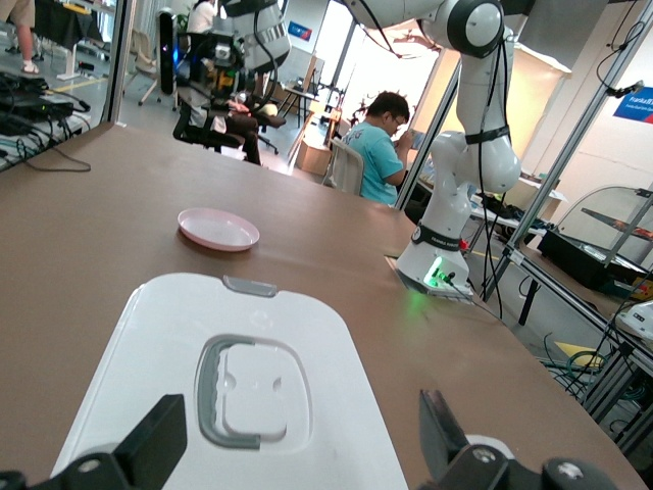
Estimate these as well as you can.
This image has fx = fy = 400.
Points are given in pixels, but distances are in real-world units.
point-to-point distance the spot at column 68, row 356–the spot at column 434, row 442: 491 millimetres
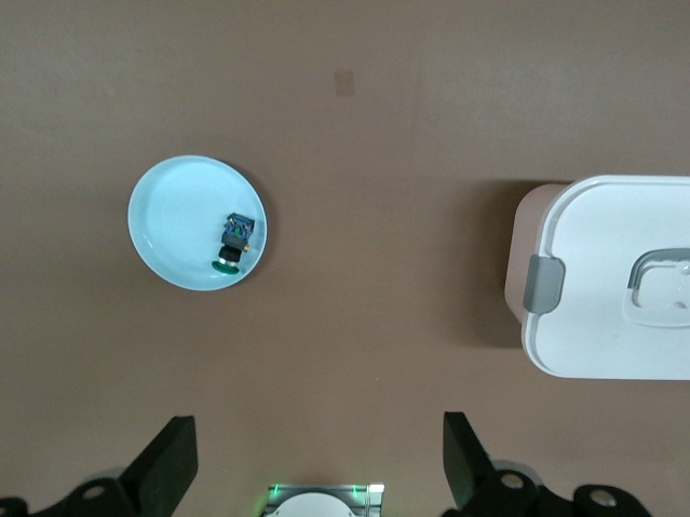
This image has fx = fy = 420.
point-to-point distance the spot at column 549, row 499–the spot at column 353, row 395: 587 millimetres
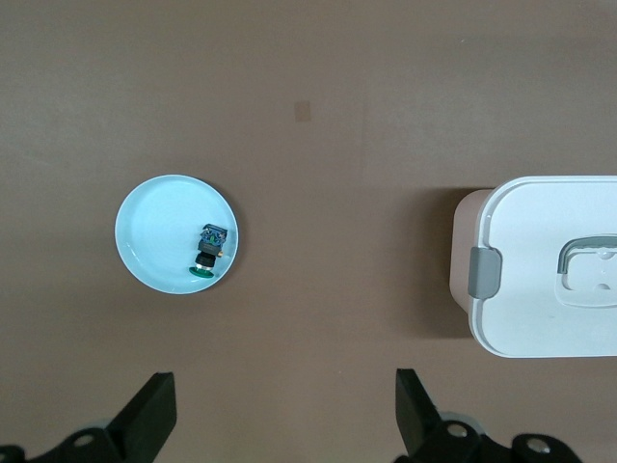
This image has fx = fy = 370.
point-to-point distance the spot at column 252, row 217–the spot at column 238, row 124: 142 millimetres
